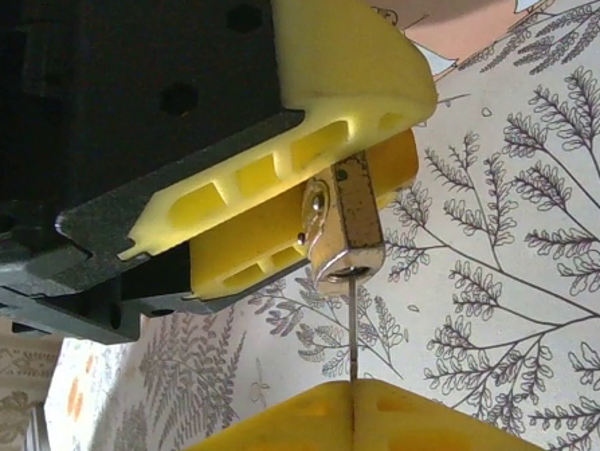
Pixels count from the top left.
The 3D distance between point x=373, y=211 and point x=197, y=46 comes to 4.1cm.
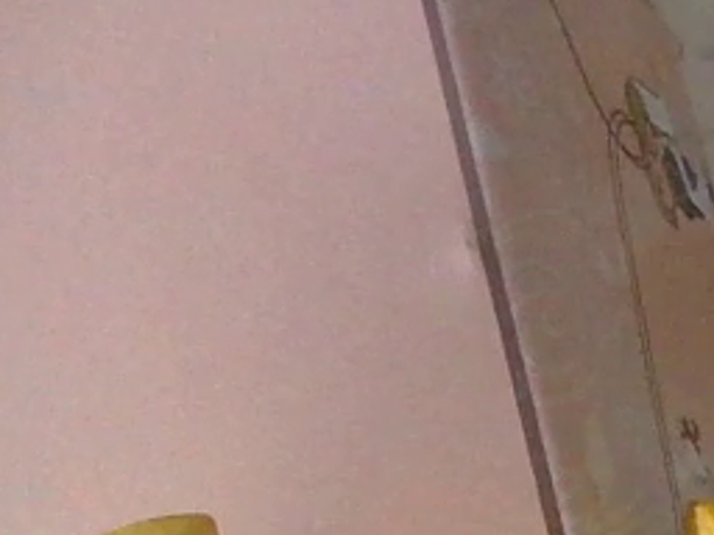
The 3D distance between point x=347, y=438 and point x=405, y=335 comes to 1.1cm.
